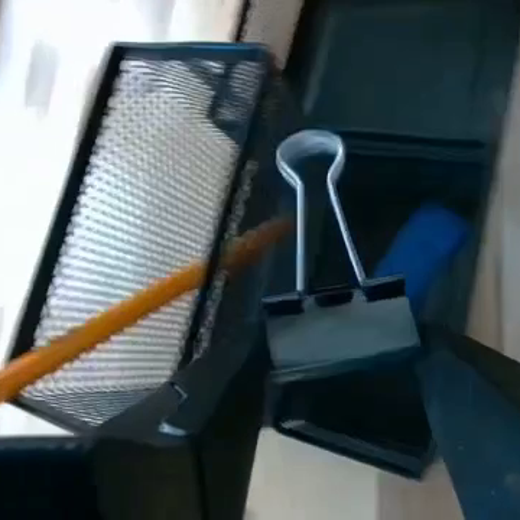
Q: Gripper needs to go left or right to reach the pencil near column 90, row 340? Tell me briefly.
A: Left!
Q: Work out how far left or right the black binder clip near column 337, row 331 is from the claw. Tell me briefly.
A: Something like 0.4 centimetres left.
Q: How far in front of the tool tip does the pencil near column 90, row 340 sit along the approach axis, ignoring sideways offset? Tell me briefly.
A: 0.7 centimetres forward.
